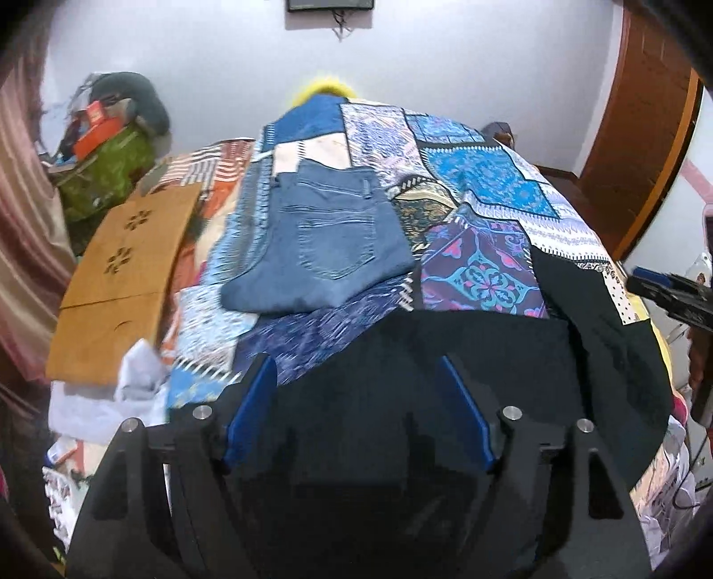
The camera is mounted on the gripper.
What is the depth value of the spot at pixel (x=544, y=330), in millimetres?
~216 millimetres
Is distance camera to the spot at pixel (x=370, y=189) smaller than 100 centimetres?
Yes
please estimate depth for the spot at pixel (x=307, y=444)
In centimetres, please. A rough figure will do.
~17 centimetres
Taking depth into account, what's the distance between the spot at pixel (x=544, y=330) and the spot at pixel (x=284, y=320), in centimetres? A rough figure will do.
~27 centimetres
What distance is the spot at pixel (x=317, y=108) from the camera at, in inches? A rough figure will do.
~23 inches
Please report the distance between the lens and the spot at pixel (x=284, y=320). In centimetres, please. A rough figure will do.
~30 centimetres
